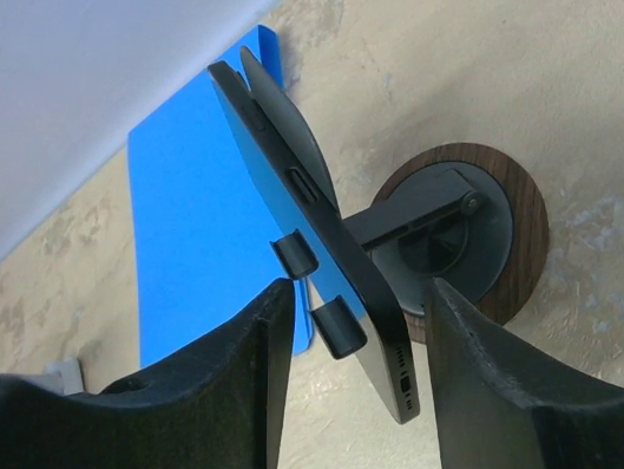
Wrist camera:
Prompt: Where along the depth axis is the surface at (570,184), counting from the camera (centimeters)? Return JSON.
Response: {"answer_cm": 19.8}

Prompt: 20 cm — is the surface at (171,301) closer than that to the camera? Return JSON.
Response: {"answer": false}

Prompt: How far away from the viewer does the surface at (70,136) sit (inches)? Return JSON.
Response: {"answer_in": 20.4}

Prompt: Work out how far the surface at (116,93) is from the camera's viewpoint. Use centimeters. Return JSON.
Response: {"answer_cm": 48.1}

